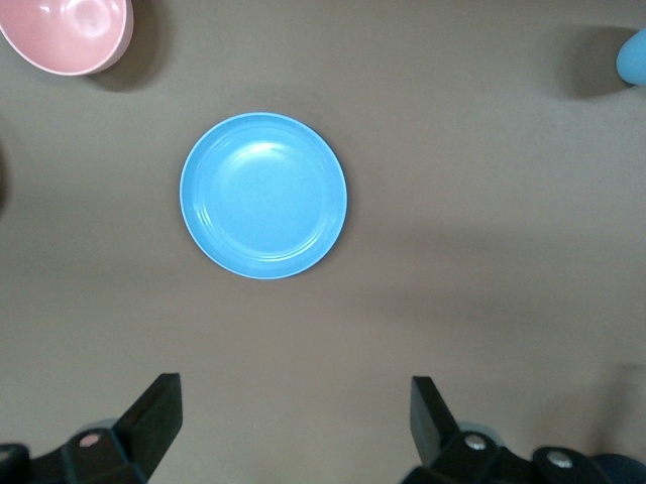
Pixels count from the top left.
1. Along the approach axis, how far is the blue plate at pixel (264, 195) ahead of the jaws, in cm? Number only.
33.1
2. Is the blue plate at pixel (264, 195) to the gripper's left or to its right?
left
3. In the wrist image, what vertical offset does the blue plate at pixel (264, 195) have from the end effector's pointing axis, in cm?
up: 8.2
